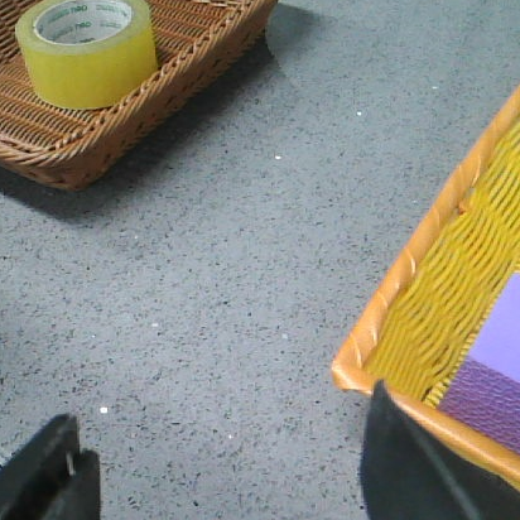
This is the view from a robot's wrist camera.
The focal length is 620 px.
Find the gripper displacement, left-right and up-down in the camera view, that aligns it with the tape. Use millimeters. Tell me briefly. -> 104mm to the left and 74mm up.
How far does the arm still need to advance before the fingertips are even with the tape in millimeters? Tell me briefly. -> 418mm ahead.
